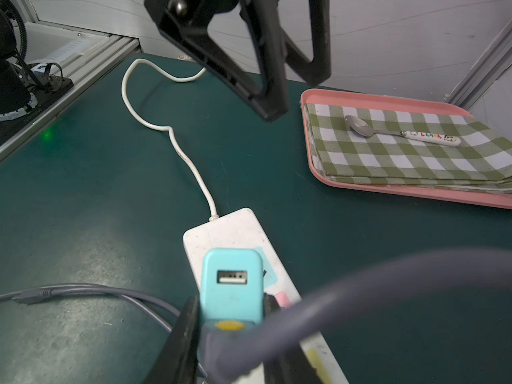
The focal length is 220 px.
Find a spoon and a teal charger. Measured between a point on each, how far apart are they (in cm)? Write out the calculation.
Spoon: at (357, 125), depth ≈ 38.1 cm
Teal charger: at (233, 266), depth ≈ 8.4 cm
Gap in the image plane ≈ 24.9 cm
Depth gap = 38.1 - 8.4 = 29.7 cm
Distance = √(gap in the image plane² + depth gap²) = √(24.9² + 29.7²) = 38.8 cm
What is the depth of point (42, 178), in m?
0.30
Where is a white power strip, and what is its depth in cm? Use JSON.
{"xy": [235, 230], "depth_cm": 23.3}
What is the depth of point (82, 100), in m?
0.41
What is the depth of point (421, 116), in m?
0.42
